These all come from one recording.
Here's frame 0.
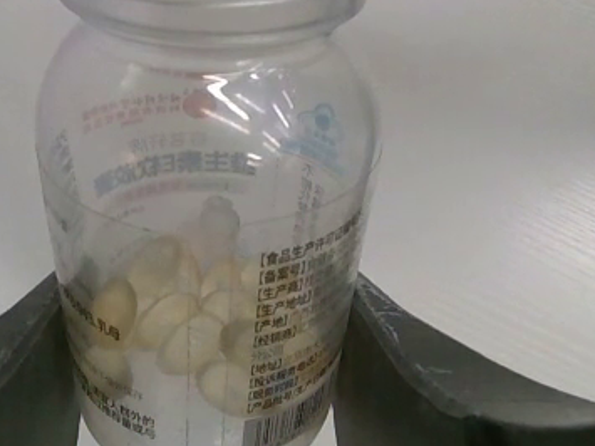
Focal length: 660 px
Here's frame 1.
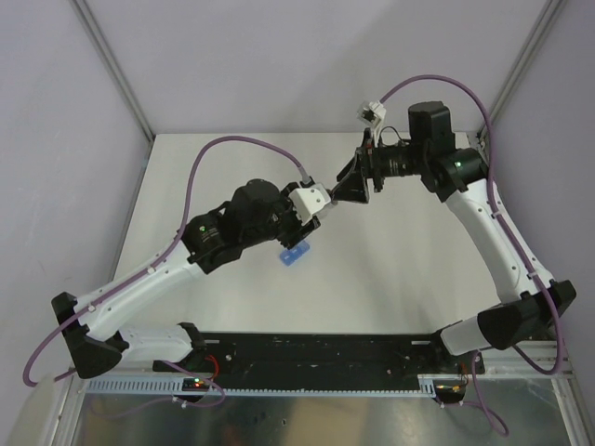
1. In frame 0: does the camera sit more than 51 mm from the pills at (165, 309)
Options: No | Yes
Yes
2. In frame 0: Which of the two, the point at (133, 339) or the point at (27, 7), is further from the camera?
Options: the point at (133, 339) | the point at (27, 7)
the point at (27, 7)
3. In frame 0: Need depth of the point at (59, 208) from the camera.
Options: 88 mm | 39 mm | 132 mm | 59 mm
88 mm
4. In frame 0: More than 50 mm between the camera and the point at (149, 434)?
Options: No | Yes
Yes
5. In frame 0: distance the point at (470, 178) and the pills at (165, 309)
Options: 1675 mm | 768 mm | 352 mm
352 mm
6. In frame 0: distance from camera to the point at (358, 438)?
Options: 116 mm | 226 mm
116 mm
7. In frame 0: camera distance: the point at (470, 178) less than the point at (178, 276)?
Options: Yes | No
No
